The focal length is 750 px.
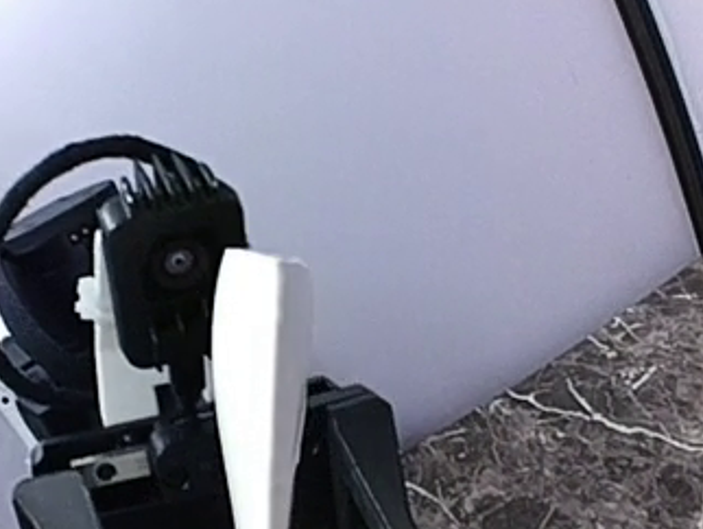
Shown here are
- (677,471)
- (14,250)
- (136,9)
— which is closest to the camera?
(14,250)

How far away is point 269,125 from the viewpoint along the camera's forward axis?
2.475 feet

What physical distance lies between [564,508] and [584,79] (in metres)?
0.51

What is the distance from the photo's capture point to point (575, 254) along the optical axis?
0.89m

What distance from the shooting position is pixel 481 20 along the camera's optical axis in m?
0.81

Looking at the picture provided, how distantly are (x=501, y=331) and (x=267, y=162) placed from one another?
1.117 ft

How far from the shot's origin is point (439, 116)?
0.81 m

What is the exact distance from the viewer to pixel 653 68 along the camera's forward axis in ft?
2.87

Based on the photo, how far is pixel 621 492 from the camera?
1.944ft

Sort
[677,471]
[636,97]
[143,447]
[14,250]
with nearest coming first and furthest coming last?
[143,447] → [14,250] → [677,471] → [636,97]

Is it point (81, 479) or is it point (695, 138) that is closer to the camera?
point (81, 479)

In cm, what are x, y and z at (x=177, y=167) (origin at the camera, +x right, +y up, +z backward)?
(-4.4, 2.5, -18.7)

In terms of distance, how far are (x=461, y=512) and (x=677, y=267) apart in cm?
49.7

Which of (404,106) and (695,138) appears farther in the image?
(695,138)

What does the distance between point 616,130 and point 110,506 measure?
2.695 feet

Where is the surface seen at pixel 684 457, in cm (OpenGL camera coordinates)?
(29.0, -16.7, -59.3)

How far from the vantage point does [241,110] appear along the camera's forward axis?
0.74 meters

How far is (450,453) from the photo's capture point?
76.3 cm

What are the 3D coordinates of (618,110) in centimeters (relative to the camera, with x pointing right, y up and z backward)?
(33.7, 18.7, -88.5)

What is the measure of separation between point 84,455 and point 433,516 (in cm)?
51.7

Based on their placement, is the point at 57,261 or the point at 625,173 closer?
the point at 57,261

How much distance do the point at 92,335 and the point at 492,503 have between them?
49.3 cm

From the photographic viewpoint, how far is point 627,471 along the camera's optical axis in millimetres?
613
